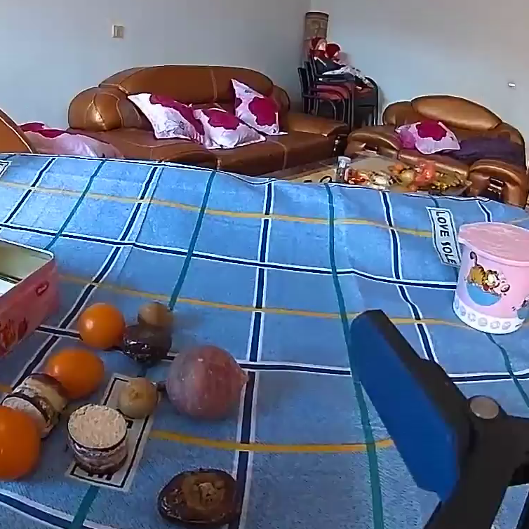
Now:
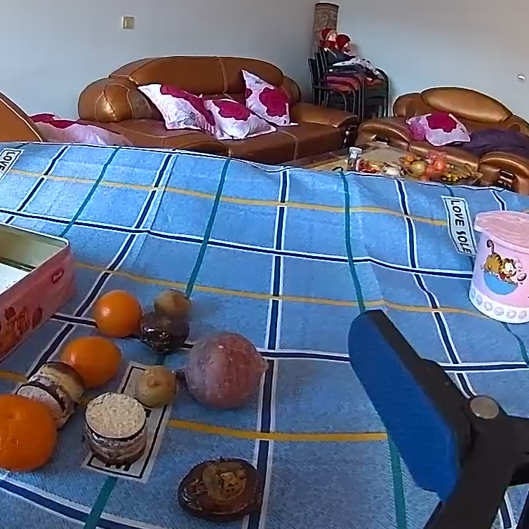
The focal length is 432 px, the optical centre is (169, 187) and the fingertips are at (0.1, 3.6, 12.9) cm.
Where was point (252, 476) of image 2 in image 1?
[230, 486]
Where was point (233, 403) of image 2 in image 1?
[214, 415]
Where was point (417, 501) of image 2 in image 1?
[396, 511]
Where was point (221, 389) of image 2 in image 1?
[200, 402]
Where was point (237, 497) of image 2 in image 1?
[215, 507]
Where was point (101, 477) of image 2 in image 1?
[83, 486]
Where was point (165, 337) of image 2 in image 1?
[147, 349]
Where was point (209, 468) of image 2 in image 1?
[188, 479]
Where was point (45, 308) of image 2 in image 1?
[31, 320]
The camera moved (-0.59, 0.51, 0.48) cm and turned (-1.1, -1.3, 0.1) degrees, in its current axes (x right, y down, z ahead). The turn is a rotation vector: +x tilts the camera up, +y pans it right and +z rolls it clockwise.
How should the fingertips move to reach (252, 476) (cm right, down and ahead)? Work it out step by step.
Match in image 1: (230, 486)
Lens distortion: too large to triangulate
Depth ≈ 17.6 cm
Right of the camera ≈ 4.1 cm
Down from the camera ≈ 14.3 cm
From the fingertips = (right, down, depth) − fingertips = (4.1, 14.3, 17.6) − (0.1, 3.6, 12.9) = (4.0, 10.7, 4.7) cm
Between the fingers? no
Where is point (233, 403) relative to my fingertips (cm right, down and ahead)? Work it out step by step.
Match in image 1: (214, 415)
Lens distortion: too large to triangulate
Depth ≈ 23.0 cm
Right of the camera ≈ 3.8 cm
Down from the camera ≈ 12.8 cm
From the fingertips = (right, down, depth) − fingertips = (3.8, 12.8, 23.0) − (0.1, 3.6, 12.9) = (3.7, 9.2, 10.1) cm
Between the fingers? no
